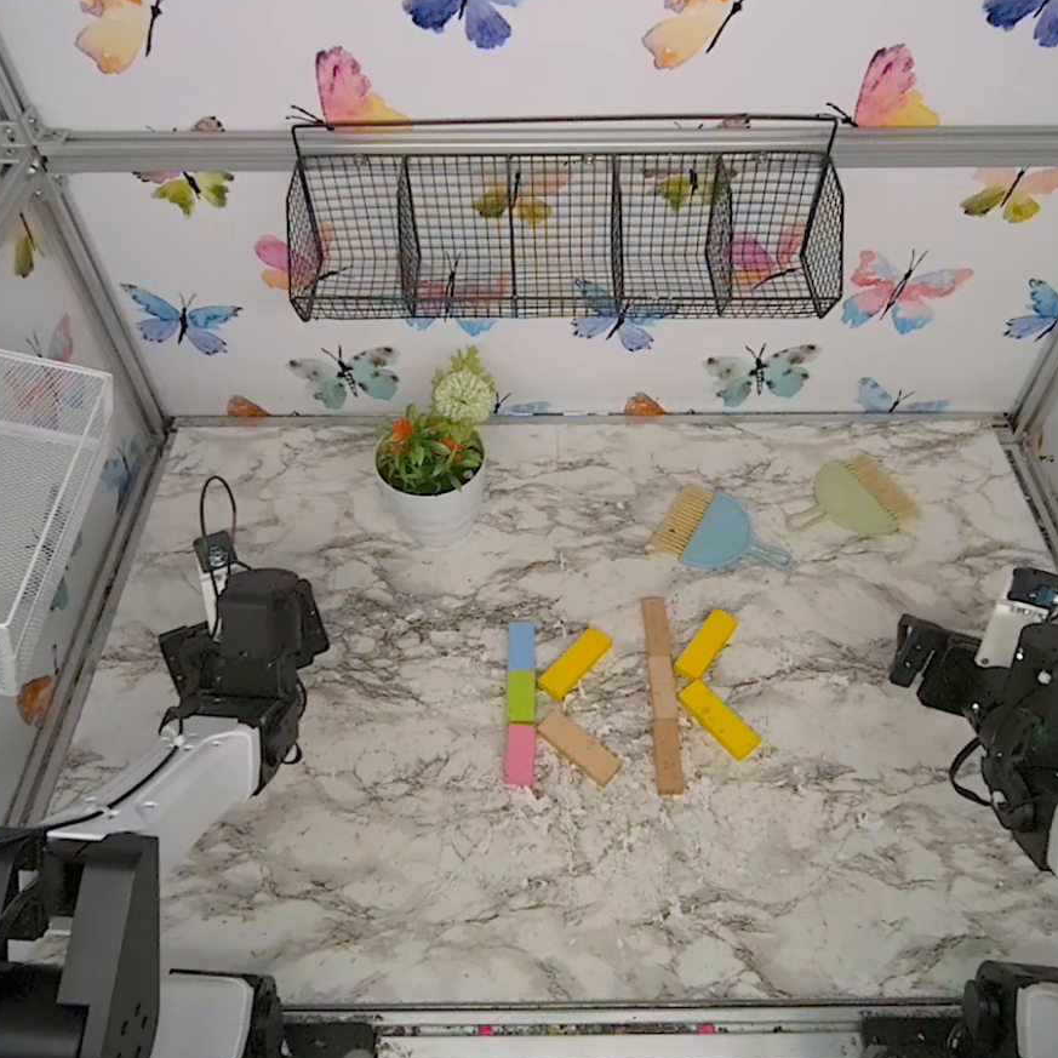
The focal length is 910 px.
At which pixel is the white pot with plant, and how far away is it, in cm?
(430, 459), 97.5 cm
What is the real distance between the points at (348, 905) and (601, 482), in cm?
57.5
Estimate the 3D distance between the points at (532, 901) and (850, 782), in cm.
33.7
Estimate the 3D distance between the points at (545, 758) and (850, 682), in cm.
34.1
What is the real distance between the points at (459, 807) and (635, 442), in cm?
53.9
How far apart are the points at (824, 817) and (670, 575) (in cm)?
31.6
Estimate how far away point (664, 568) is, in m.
1.081
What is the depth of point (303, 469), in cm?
118.4
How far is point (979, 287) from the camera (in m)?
1.113
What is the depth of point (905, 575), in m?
1.079
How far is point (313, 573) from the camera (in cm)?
107.8
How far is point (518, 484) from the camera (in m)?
1.167
